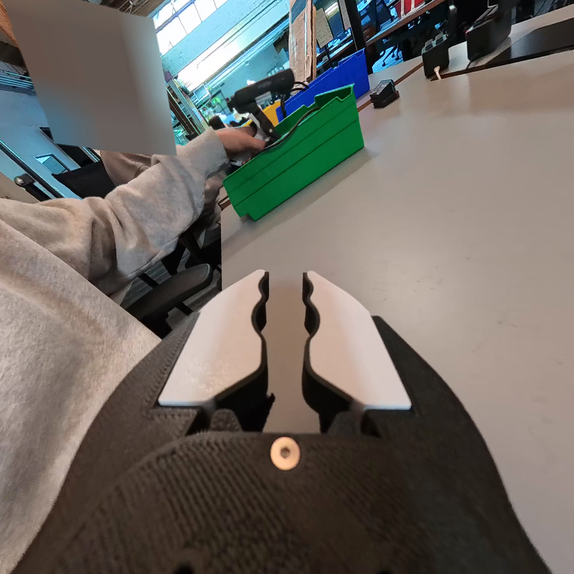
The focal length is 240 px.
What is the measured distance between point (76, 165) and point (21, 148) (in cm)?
97.1

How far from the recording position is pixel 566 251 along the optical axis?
0.159m

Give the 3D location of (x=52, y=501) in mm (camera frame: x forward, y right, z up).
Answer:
(184, -179, -164)

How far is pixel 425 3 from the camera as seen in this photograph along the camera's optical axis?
1.835m

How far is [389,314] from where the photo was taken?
0.197 metres

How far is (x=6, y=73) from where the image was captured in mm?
3379

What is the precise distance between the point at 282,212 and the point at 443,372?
39.1 centimetres

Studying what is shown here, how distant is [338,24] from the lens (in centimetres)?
401.0

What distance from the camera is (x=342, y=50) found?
3340mm

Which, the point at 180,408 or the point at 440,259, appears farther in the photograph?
the point at 440,259

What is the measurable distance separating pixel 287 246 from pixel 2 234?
324mm

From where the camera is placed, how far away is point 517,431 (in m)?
0.117

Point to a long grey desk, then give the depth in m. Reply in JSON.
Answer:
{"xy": [435, 217], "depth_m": 0.244}

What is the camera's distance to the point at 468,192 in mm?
244

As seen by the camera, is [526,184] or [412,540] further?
[526,184]

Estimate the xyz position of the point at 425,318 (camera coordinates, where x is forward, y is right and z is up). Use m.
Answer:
(0.179, 0.103, -0.023)

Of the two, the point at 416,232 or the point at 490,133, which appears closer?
the point at 416,232

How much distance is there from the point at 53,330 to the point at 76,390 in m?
0.067
